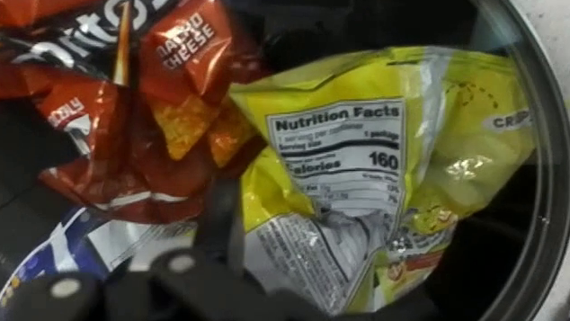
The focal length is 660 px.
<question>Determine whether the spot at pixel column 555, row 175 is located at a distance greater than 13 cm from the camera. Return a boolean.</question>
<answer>true</answer>
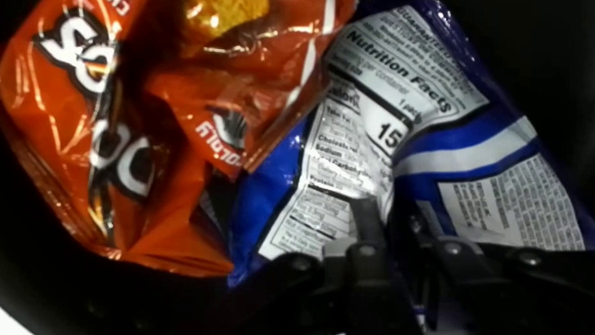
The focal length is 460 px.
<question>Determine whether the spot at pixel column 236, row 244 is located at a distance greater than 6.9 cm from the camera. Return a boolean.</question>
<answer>true</answer>
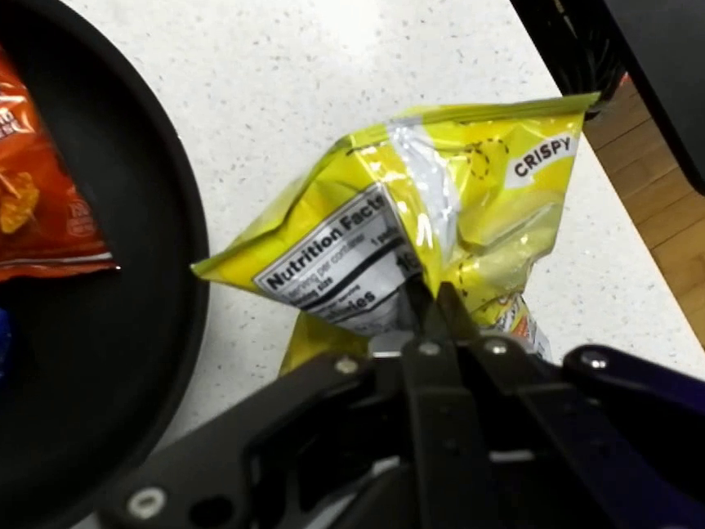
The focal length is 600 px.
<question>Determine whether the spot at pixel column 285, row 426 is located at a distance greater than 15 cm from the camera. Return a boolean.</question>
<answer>false</answer>
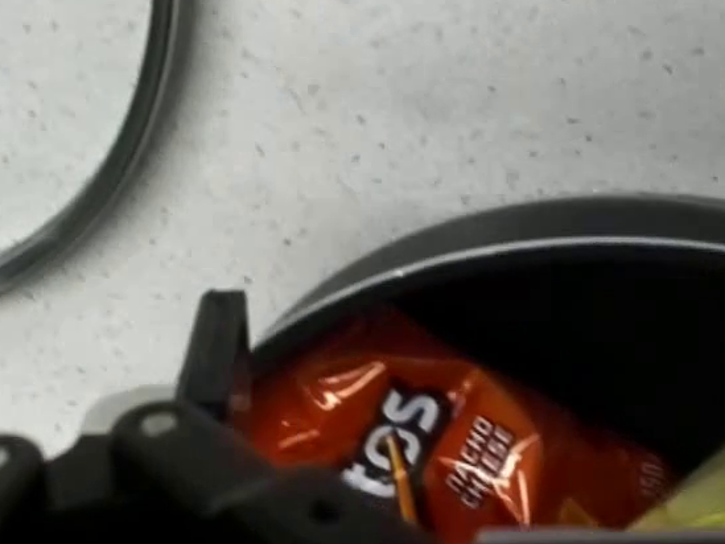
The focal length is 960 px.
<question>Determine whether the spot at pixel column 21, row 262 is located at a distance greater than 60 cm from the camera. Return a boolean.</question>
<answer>false</answer>
